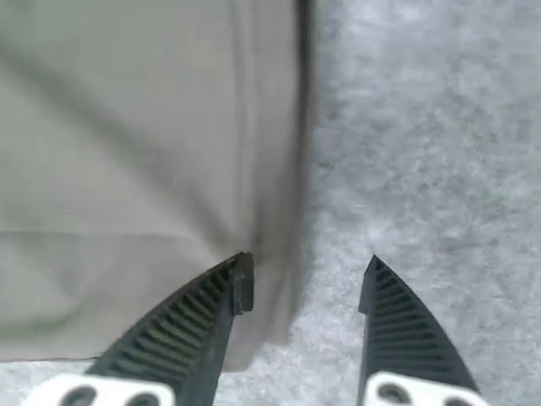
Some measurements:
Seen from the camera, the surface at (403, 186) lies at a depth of 0.15 metres.
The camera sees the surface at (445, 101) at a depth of 0.14 metres.
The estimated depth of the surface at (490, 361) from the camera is 0.17 metres.
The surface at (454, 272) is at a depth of 0.16 metres.
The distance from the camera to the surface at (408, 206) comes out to 0.15 metres.
